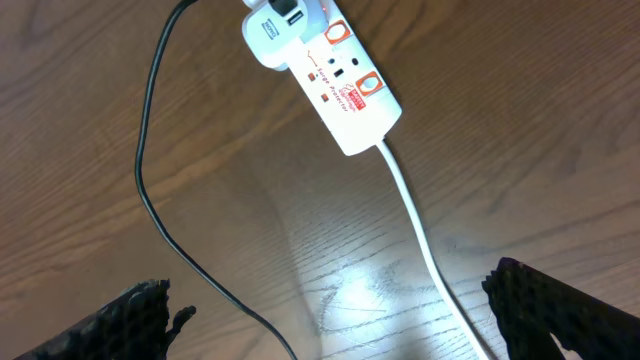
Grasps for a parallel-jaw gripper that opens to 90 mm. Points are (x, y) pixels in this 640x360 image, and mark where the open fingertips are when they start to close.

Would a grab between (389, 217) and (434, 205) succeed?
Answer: Yes

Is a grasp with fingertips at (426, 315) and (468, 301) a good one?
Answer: No

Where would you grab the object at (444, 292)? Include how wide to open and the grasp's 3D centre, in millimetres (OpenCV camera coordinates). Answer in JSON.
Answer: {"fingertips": [[406, 237], [434, 227]], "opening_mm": 29, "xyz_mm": [102, 53, 321]}

